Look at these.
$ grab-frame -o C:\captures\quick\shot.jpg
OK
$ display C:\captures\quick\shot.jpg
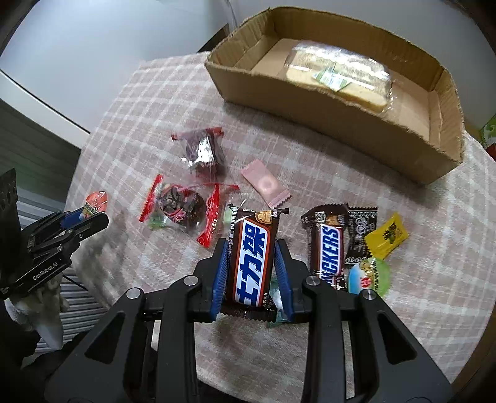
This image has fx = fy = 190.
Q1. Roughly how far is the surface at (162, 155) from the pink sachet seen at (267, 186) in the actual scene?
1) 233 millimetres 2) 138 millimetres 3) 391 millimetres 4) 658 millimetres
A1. 2

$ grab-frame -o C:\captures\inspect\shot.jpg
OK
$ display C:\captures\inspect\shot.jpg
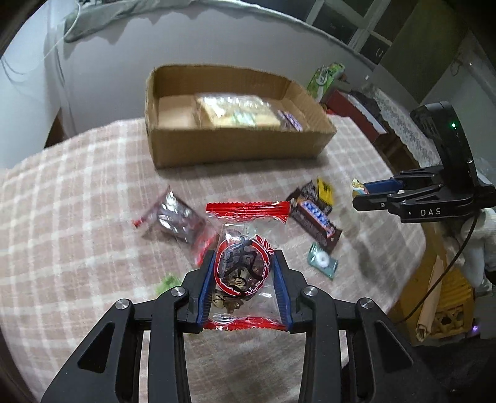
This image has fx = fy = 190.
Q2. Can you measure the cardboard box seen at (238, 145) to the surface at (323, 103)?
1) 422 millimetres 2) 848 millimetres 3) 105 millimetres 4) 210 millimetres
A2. 2

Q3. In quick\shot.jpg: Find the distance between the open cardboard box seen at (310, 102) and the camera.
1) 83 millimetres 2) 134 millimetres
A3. 2

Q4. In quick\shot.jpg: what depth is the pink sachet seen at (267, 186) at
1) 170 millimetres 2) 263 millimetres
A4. 1

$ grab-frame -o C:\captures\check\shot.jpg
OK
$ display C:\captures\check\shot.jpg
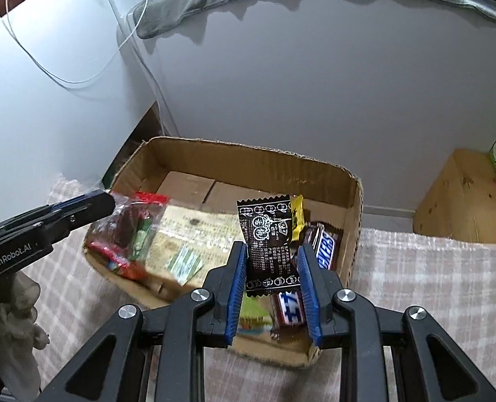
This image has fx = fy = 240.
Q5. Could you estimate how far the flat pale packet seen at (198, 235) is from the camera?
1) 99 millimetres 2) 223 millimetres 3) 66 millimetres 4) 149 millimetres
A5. 2

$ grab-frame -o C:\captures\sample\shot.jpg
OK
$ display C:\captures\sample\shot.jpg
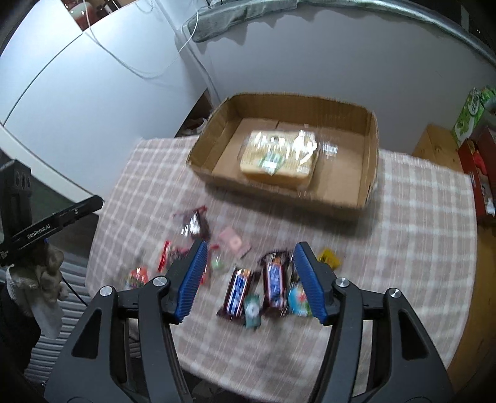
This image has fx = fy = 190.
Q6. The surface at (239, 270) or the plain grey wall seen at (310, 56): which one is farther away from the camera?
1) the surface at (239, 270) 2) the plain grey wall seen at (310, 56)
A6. 2

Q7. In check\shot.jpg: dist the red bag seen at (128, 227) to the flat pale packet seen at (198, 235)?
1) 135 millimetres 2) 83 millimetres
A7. 2

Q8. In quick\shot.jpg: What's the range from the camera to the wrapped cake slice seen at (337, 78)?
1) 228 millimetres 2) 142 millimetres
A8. 2

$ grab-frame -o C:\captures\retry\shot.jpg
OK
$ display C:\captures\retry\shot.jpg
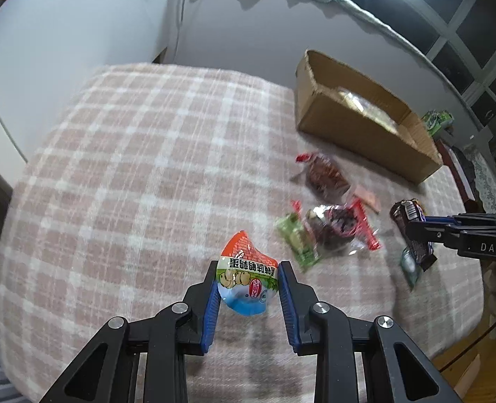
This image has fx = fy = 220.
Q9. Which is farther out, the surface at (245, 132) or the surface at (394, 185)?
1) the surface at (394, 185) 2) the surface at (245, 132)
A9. 1

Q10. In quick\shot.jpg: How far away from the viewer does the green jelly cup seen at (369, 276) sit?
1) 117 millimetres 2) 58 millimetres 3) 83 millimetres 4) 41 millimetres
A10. 1

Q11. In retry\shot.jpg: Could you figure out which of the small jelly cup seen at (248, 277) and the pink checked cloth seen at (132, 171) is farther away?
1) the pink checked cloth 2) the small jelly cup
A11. 1

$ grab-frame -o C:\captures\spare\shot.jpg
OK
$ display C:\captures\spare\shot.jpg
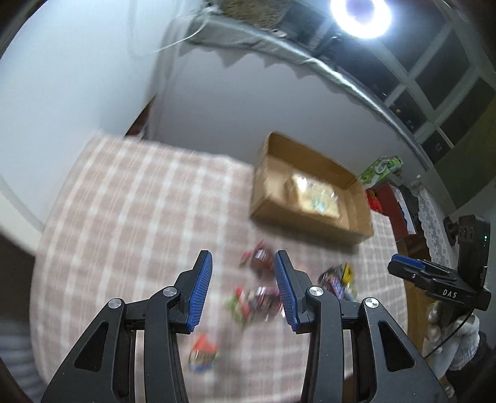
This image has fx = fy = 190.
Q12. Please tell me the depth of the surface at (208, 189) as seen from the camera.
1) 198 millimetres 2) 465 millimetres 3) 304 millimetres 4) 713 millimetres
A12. 3

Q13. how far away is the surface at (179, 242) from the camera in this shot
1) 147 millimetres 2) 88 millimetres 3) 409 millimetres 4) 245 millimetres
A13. 4

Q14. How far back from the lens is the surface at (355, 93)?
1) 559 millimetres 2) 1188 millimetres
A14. 1

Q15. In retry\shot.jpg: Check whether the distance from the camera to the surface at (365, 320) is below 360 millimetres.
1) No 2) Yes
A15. 2

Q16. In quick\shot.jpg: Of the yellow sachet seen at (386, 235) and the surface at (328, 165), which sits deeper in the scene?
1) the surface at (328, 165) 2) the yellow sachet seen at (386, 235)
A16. 1

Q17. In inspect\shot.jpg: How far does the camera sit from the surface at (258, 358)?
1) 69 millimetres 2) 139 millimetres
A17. 2

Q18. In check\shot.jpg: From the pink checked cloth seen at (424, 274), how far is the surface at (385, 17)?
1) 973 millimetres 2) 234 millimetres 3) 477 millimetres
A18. 3

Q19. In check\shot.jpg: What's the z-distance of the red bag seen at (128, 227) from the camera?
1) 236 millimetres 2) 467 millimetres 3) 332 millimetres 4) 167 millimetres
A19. 1

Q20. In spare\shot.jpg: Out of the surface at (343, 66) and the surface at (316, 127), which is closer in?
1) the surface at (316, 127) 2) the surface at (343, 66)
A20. 1

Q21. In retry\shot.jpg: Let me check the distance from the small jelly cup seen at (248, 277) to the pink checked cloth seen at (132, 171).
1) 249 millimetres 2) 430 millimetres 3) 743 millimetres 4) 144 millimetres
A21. 4

